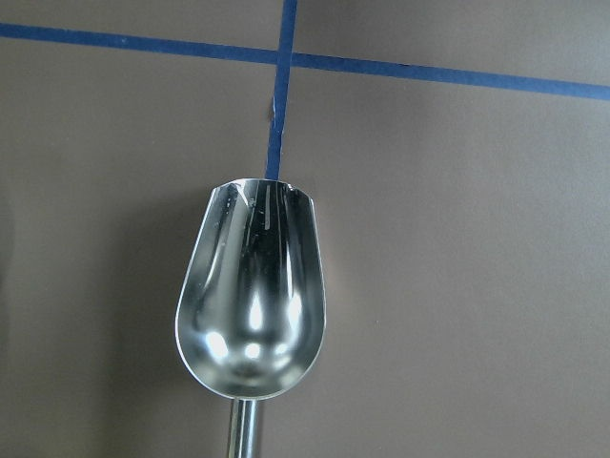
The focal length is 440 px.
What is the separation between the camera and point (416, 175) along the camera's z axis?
1.064 ft

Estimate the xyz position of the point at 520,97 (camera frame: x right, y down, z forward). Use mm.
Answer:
(157, -95, 322)

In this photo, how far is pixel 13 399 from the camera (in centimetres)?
33.0

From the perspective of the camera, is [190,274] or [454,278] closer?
[190,274]

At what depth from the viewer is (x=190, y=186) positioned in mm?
325

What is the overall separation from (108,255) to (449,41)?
29.6cm

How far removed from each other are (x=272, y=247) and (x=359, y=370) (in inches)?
4.53

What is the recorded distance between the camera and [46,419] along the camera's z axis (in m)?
0.33

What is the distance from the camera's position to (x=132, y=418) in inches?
12.99

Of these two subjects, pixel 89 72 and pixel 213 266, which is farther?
pixel 89 72

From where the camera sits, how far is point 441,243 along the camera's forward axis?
0.33 metres

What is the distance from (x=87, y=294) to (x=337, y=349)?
19.1cm

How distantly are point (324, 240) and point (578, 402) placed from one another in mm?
226

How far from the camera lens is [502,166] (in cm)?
32.4

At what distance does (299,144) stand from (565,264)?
0.22 meters

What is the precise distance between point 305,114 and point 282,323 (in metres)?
0.15

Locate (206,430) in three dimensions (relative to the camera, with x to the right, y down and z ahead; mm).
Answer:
(-75, 152, 330)

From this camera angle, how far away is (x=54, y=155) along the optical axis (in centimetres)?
32.5

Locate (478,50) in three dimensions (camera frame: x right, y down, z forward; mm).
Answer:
(126, -129, 321)

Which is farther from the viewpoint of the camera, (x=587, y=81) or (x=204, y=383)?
(x=587, y=81)

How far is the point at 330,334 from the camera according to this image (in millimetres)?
329
